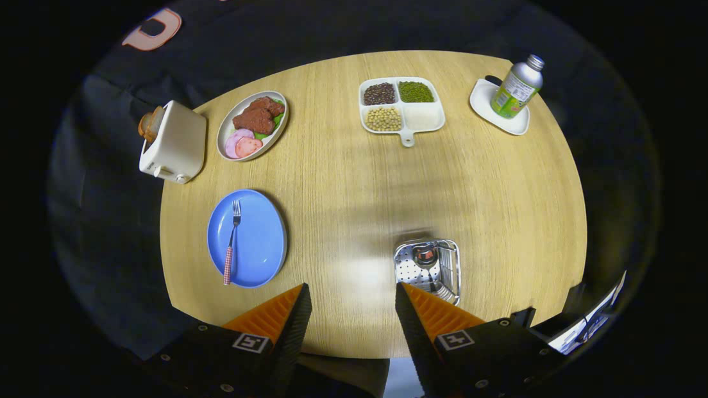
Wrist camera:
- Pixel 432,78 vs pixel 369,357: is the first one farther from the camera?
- Yes.
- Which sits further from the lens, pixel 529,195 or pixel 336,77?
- The farther one is pixel 336,77.
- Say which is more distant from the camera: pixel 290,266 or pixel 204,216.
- Pixel 204,216.
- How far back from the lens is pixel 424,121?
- 33.8 centimeters or so.
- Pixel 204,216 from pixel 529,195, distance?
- Somewhere around 67.8 centimeters.
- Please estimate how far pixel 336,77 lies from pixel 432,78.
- Around 22.0 centimeters, point to point.
